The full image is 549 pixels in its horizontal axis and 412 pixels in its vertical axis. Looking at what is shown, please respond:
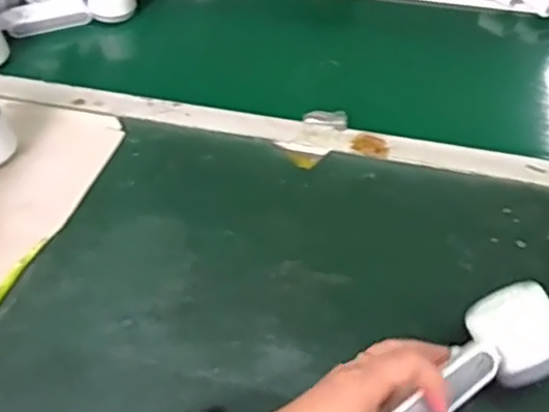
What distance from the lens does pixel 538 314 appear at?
466 millimetres

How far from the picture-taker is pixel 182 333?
524 millimetres

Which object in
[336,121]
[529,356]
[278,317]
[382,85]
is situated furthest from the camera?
[382,85]

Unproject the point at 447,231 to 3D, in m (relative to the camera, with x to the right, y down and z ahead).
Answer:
(0.154, 0.023, 0.603)

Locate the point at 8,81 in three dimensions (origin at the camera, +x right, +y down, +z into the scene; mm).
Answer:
(-312, -146, 782)

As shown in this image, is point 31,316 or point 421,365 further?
point 31,316

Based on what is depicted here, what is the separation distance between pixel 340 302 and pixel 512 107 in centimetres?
54.5

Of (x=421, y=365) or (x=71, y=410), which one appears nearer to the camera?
(x=421, y=365)

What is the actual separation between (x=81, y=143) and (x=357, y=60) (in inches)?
16.44

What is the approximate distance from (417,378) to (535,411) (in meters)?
0.12

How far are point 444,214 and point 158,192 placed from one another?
265mm

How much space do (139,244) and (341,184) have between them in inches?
7.91

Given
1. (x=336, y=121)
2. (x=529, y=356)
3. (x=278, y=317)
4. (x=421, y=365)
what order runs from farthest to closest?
1. (x=336, y=121)
2. (x=278, y=317)
3. (x=529, y=356)
4. (x=421, y=365)

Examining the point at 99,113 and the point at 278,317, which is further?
the point at 99,113

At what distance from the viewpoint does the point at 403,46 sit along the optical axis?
36.21 inches

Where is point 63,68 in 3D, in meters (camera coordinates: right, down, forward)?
(-0.322, -0.208, 1.016)

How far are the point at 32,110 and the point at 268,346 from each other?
0.39 m

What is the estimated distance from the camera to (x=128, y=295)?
552 millimetres

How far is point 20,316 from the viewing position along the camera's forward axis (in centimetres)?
53.9

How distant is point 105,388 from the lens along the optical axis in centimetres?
49.4

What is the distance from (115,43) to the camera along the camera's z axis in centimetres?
89.7

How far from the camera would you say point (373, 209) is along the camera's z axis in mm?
622

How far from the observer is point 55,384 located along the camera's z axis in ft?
1.64
